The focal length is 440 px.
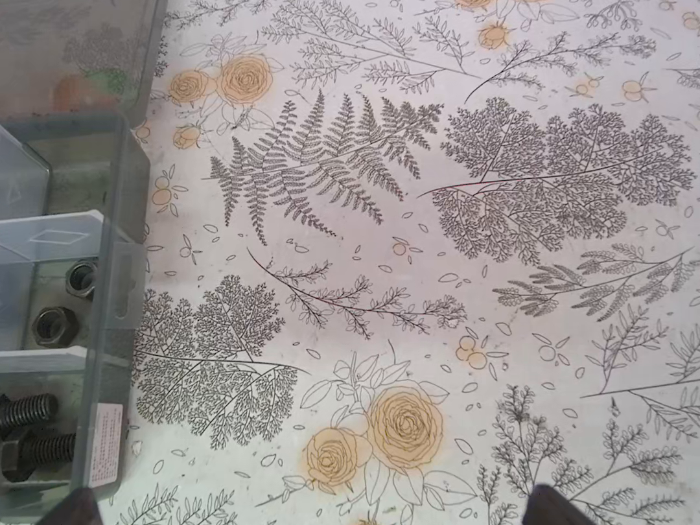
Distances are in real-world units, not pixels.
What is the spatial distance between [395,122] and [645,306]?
0.175m

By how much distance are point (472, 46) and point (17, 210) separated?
12.21 inches

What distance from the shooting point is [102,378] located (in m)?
0.197

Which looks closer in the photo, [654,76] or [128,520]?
[128,520]

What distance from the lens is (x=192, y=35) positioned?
0.319 meters

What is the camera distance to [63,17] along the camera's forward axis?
327 mm

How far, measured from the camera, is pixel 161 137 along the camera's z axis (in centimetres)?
29.1

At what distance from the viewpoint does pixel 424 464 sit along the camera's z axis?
8.94 inches

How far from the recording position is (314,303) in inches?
9.99

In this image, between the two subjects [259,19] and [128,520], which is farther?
[259,19]

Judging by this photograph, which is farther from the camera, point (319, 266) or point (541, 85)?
point (541, 85)

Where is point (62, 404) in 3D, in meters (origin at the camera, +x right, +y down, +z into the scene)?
(-0.162, 0.075, 0.233)

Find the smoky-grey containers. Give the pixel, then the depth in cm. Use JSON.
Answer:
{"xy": [102, 358], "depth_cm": 19.8}

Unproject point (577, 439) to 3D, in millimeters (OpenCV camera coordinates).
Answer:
(113, 83, 231)

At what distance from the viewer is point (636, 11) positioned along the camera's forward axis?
31.6cm

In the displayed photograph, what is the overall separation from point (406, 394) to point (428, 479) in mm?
40

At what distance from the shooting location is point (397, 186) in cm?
27.7

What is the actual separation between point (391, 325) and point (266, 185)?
114 millimetres
